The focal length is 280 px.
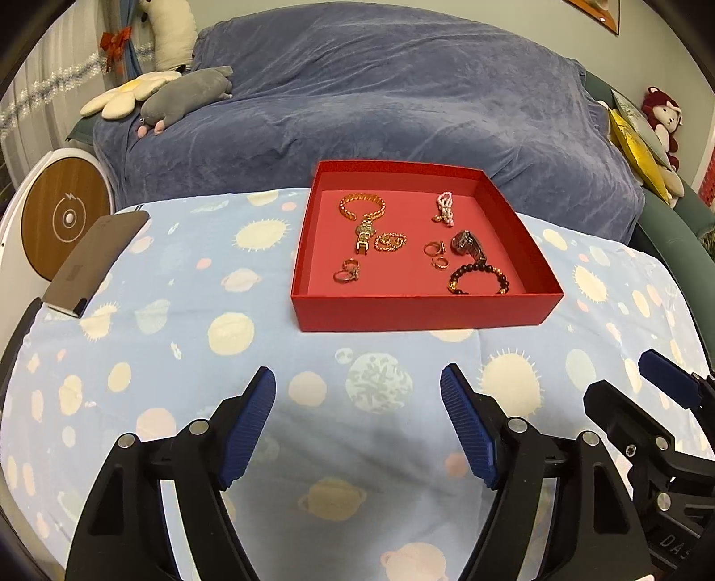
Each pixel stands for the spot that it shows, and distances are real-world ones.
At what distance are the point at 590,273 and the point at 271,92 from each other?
1.183 metres

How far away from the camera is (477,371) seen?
214 mm

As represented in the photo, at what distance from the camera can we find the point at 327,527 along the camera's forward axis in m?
0.138

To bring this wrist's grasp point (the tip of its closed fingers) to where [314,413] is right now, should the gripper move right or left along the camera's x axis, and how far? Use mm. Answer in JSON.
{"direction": "left", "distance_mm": 33}

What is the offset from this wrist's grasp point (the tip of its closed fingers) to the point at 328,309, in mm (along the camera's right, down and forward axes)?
(-23, -28, 77)

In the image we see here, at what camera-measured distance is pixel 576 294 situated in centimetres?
27.2

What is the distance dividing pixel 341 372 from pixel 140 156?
107.6 cm

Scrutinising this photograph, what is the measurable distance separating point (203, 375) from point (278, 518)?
0.427 ft

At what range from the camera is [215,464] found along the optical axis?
5.9cm

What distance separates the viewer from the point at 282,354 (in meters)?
0.220

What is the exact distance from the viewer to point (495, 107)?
788mm

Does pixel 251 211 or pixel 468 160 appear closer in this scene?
pixel 251 211

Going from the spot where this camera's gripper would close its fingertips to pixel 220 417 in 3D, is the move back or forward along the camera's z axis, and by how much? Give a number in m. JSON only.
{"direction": "back", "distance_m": 0.054}

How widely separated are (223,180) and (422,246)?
0.744 meters

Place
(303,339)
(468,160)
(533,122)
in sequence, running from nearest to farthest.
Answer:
(303,339) < (468,160) < (533,122)

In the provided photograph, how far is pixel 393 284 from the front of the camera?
27.2cm

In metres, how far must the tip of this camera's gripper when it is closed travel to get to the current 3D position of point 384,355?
0.095

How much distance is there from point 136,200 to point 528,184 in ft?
4.544

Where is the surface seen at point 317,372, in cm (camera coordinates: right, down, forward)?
(-3.3, 5.7, 21.2)

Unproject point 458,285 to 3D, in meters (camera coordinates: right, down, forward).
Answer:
(0.102, -0.015, 0.273)

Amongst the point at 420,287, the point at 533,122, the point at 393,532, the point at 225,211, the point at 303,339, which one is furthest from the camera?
the point at 533,122

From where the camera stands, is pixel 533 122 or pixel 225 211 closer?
pixel 225 211

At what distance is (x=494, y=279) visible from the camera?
27.9 centimetres

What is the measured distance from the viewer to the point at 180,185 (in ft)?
2.446

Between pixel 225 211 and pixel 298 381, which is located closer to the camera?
pixel 298 381

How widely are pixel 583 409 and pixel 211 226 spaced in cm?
48.0

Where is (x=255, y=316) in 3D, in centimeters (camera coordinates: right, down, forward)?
(-9.5, 1.4, 24.1)
